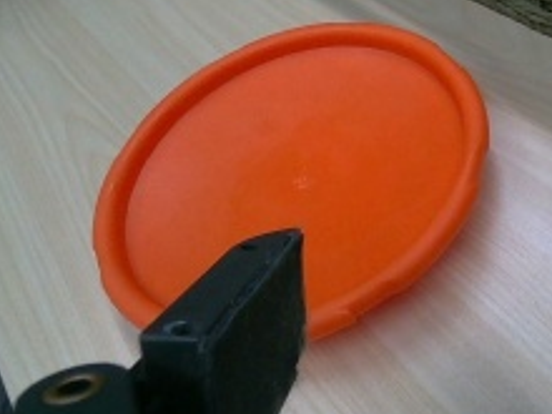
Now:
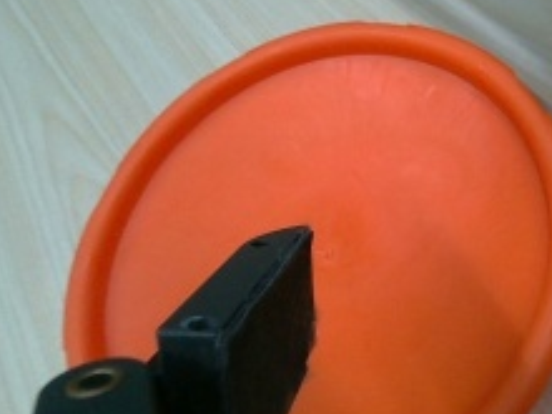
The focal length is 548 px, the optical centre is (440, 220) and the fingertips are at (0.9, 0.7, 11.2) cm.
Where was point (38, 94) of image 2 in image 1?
[61, 102]
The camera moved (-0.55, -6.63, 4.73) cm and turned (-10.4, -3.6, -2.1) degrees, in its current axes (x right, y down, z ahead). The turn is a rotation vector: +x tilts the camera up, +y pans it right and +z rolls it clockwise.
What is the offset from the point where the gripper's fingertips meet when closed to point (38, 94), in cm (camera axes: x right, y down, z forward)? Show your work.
Match in image 1: (61, 102)
Lens distortion: small
Corrected for the turn = (61, 102) rotated by (10.4, 3.6, 2.1) degrees = (96, -14)
Disparity in y = -14 - 94 = -108 px
Pixels from centre = -14 - 220 = -234 px
Depth = (focal length · move down - pixels from centre · move ahead) / disparity = (548 · (-6.63) - (-234) · 4.73) / (-108) = (-3633.24 - (-1106.82)) / (-108) = -2526.42 / (-108) = 23.4 cm
Right of the camera ≈ -17.4 cm
Down from the camera ≈ -5.4 cm
Offset = (right, down, depth) - fingertips = (-17.4, -5.4, 23.4) - (0.9, 0.7, 11.2) = (-18.3, -6.1, 12.2) cm
Between the fingers? no
